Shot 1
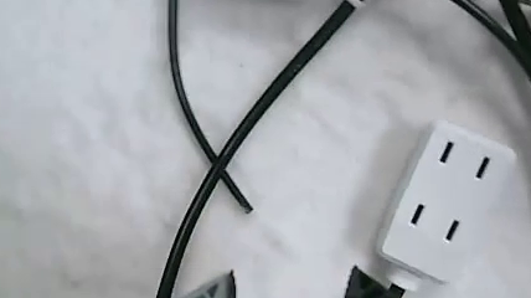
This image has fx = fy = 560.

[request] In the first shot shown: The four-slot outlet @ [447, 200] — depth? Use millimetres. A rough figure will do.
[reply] about 189 millimeters
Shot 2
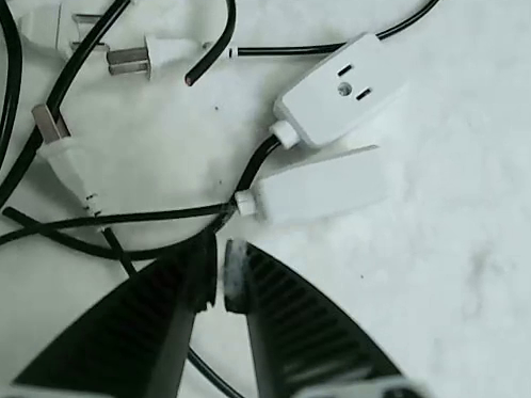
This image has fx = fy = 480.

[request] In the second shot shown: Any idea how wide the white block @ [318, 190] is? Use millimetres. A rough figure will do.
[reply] about 23 millimeters
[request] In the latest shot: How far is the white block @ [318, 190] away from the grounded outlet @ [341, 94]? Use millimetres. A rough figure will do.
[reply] about 41 millimeters
